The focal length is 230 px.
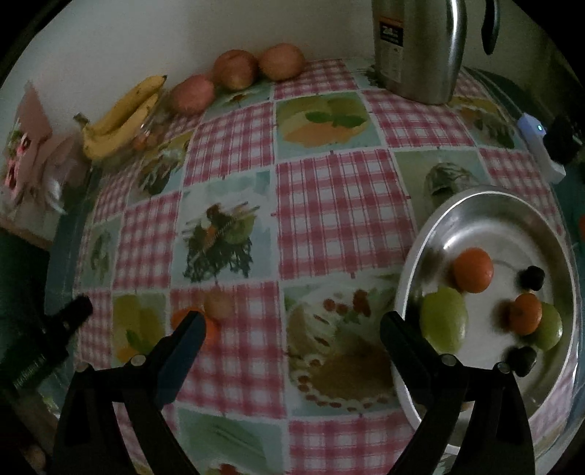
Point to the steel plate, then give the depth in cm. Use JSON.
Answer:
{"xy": [439, 227], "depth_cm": 14.4}

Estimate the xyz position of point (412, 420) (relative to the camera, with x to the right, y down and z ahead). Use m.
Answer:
(0.083, 0.116, 0.105)

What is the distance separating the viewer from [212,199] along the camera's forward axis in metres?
0.236

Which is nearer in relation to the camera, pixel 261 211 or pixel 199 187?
pixel 261 211

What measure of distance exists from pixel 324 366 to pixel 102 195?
477 mm

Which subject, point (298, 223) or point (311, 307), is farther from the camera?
point (298, 223)

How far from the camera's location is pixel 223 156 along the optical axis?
0.827ft

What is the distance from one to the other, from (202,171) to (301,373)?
0.249 meters

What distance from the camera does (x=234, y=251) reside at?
21.0cm

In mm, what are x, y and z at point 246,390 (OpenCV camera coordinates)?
(-40, 122, 168)

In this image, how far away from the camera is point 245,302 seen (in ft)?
0.633

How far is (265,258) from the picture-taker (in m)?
0.200

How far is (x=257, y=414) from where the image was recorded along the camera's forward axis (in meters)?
0.158

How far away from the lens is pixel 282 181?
221 millimetres

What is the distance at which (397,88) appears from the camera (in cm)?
22.2

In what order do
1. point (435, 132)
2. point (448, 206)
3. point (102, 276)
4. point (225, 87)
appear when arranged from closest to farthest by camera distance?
point (448, 206) < point (435, 132) < point (102, 276) < point (225, 87)

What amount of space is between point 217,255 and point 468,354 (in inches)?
9.97

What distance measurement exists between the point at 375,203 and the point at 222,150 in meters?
0.196
